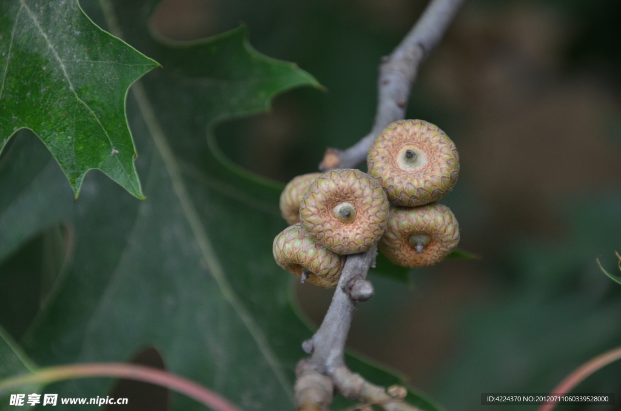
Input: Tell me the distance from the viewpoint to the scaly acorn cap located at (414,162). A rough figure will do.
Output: About 6 in from the camera.
